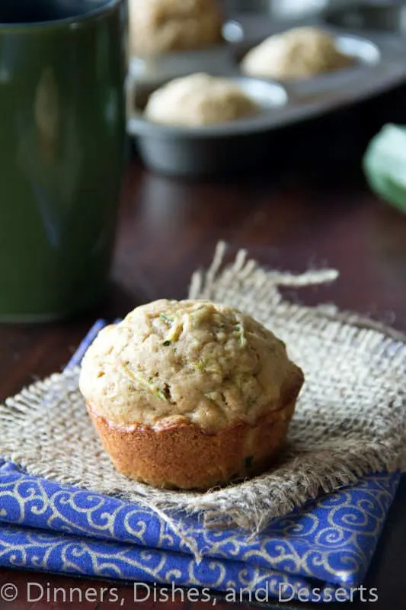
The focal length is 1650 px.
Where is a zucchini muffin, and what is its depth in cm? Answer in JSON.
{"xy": [190, 394], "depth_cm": 50.8}
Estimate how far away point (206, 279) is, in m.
0.645
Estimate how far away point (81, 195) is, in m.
0.626
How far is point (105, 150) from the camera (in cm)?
62.7
